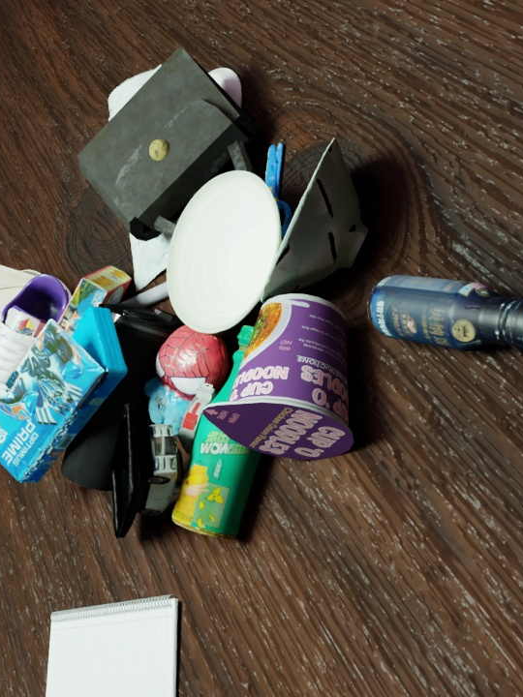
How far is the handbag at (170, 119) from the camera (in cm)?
104.9
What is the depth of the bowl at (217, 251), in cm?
96.1
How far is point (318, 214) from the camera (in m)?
0.821
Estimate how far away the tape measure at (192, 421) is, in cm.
92.8
